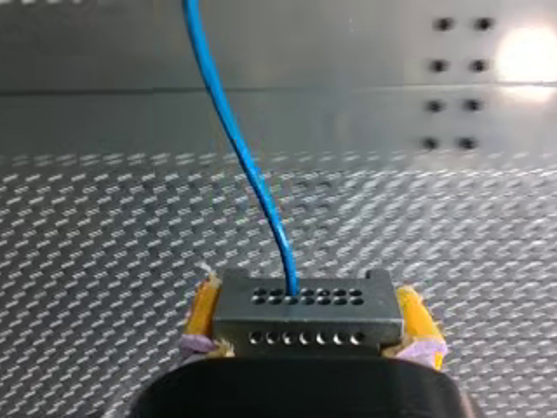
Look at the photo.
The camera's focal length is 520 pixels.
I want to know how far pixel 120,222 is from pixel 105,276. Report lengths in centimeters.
Roughly 5.7 cm in a straight line.
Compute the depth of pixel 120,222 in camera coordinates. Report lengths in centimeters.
Around 47.0 cm.
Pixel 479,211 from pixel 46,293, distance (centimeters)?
About 39.9 cm apart.
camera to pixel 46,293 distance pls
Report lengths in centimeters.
49.8 cm.
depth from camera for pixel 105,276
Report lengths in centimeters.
Somewhere near 48.8 cm.
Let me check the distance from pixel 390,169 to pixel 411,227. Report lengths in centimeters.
Roughly 5.5 cm in a straight line.
